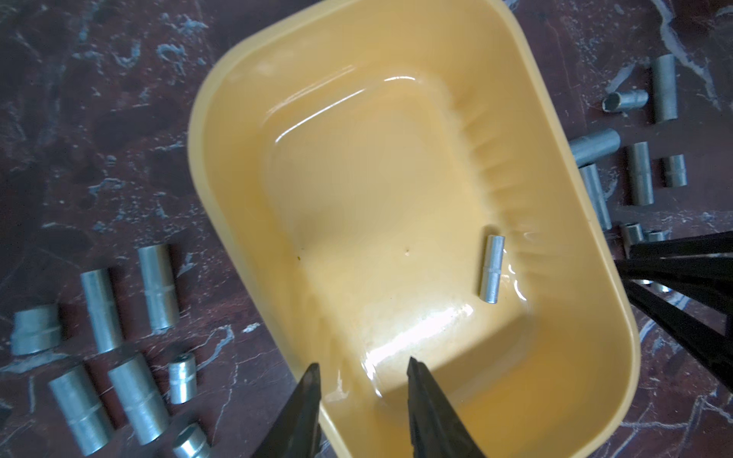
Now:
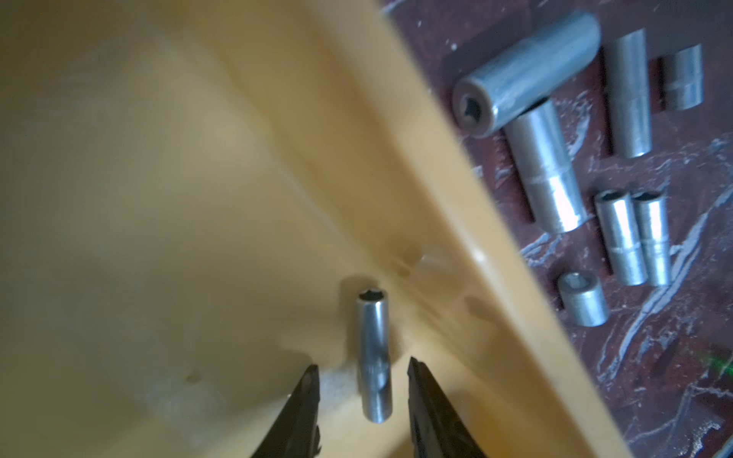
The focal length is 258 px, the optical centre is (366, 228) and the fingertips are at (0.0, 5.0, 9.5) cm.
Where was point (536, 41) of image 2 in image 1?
[589, 138]
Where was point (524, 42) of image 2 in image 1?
[583, 137]
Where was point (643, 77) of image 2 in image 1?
[647, 164]
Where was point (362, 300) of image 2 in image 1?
[494, 233]
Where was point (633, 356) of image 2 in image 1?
[648, 348]
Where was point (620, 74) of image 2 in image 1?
[634, 161]
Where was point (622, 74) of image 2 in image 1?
[635, 161]
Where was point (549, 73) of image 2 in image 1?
[594, 152]
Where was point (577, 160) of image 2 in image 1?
[609, 201]
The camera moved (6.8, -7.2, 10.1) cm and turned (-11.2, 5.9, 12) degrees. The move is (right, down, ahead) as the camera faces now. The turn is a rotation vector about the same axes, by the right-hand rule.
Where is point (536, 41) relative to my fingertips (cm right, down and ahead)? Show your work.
Match in image 1: (589, 138)
Lens distortion: small
Without the rotation = (589, 138) rotated by (11.2, -5.9, -12) degrees = (538, 42)
Disparity in x = 538 - 536 = 2 px, too small to triangulate
Estimated depth ≈ 8.3 cm
Right of the camera ≈ 5.5 cm
Down from the camera ≈ -5.6 cm
Offset = (right, down, depth) - fingertips = (5.5, -5.6, 8.3) - (0.0, 5.0, 9.5) = (5.5, -10.6, -1.2) cm
Would the fingertips close on that exact spot? no
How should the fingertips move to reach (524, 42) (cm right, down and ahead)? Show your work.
Match in image 1: (583, 137)
Lens distortion: small
Without the rotation = (583, 137) rotated by (11.2, -5.9, -12) degrees = (532, 42)
Disparity in x = 532 - 524 = 8 px, too small to triangulate
Estimated depth ≈ 8.4 cm
Right of the camera ≈ 5.2 cm
Down from the camera ≈ -5.7 cm
Offset = (right, down, depth) - fingertips = (5.2, -5.7, 8.4) - (0.0, 5.0, 9.5) = (5.2, -10.7, -1.1) cm
Would the fingertips close on that exact spot? no
